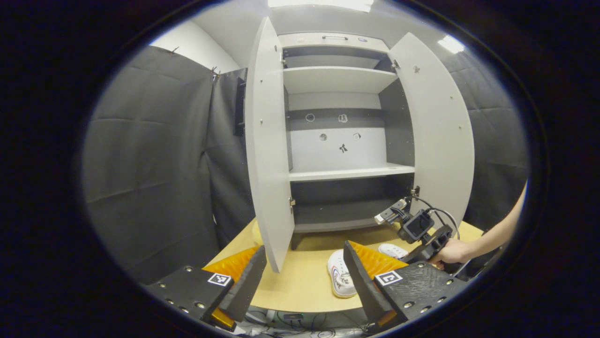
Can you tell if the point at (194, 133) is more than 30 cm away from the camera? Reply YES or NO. YES
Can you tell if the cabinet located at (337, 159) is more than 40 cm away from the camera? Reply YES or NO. YES
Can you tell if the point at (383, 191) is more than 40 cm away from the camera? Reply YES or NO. YES
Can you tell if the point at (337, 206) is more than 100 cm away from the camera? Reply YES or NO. NO
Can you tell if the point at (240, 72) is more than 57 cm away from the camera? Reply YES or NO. YES
